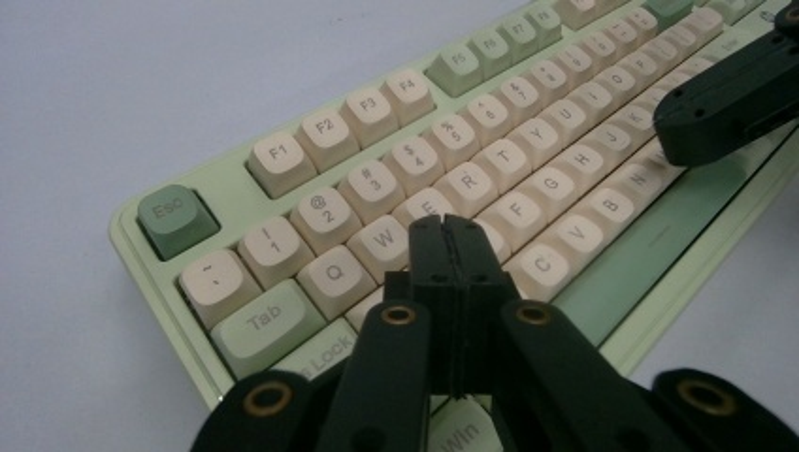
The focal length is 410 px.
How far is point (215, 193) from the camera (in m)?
0.138
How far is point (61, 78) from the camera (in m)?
0.208
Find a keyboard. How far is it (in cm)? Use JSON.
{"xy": [498, 134], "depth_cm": 15.9}
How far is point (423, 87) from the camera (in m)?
0.161
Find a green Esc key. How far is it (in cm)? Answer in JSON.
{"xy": [178, 225], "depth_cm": 12.1}
